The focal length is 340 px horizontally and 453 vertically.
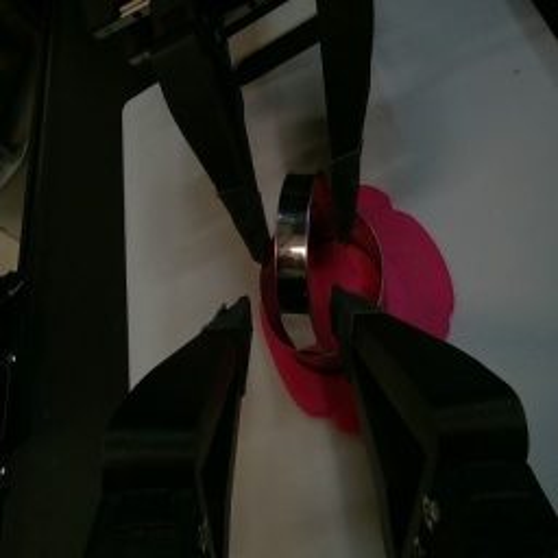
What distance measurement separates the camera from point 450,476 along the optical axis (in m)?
0.071

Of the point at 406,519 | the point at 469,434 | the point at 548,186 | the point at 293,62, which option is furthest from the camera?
the point at 293,62

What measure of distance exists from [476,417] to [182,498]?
0.063m

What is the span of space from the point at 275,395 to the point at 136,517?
0.121 m

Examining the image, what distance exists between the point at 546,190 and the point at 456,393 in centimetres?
14.5

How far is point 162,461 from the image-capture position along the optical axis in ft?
0.230

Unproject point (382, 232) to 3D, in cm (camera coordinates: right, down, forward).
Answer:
(5.5, -1.9, 18.2)

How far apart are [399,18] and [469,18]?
0.041 metres

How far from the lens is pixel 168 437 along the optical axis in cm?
7.1

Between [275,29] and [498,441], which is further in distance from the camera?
[275,29]

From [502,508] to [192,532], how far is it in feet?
0.201

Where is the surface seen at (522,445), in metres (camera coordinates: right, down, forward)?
(0.051, 0.026, 0.071)

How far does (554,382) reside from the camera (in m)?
0.152

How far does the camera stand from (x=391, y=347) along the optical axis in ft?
0.323

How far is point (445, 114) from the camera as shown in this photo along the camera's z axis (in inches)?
7.70

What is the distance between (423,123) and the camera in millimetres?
198

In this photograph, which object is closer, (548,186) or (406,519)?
(406,519)

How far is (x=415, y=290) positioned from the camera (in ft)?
0.557

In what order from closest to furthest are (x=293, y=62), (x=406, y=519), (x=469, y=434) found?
1. (x=469, y=434)
2. (x=406, y=519)
3. (x=293, y=62)

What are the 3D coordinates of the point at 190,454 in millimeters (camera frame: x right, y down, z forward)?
(-18, 27, 70)

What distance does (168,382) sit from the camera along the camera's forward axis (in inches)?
3.41

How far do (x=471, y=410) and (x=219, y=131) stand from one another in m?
0.121
